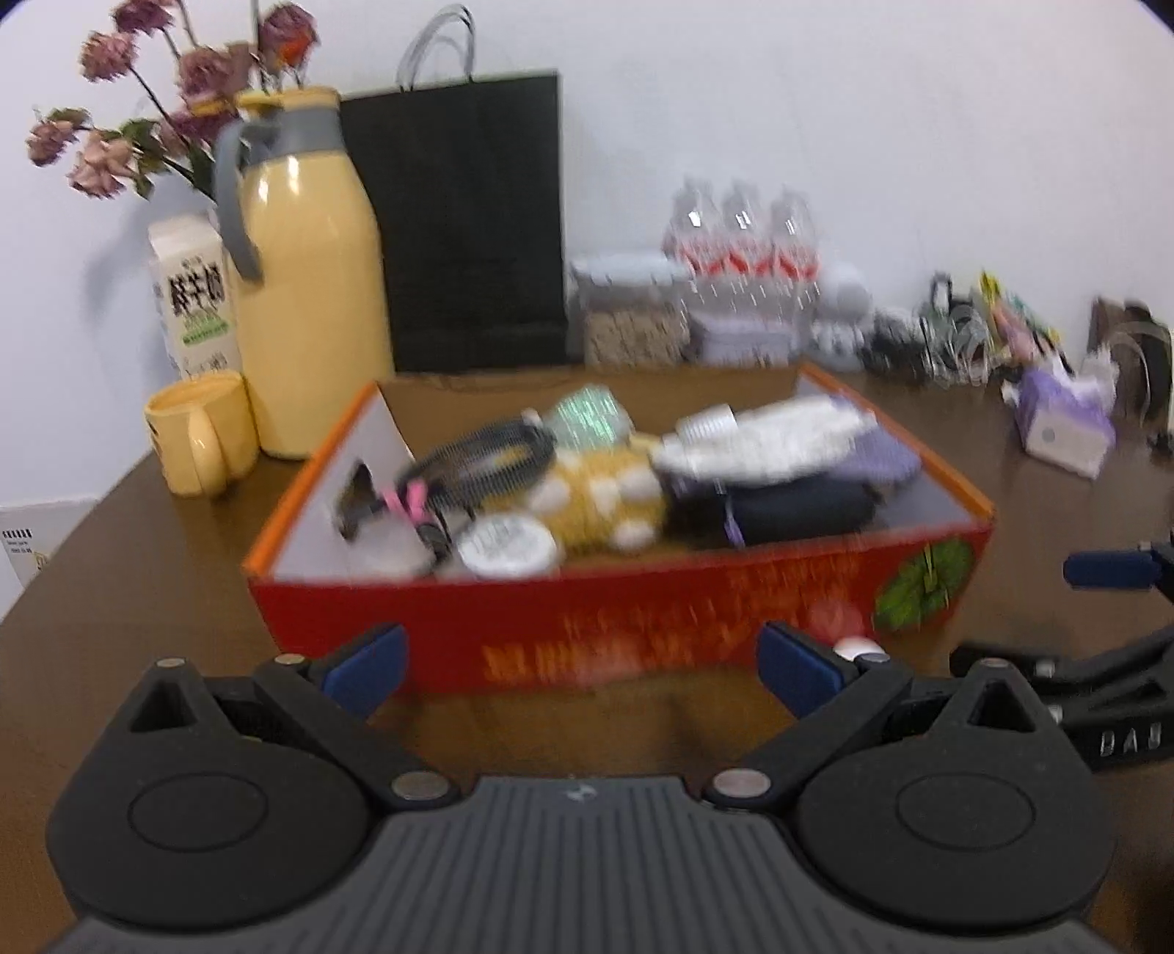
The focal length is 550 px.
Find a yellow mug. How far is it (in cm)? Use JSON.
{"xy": [202, 425], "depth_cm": 33.3}
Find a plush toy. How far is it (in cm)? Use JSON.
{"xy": [601, 498], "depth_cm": 28.4}
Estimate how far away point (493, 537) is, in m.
0.233
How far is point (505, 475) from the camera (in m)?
0.251
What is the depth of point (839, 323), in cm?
64.2
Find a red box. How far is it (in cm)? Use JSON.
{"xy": [601, 621], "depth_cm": 19.8}
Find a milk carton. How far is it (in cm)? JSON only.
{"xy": [189, 269], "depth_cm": 40.0}
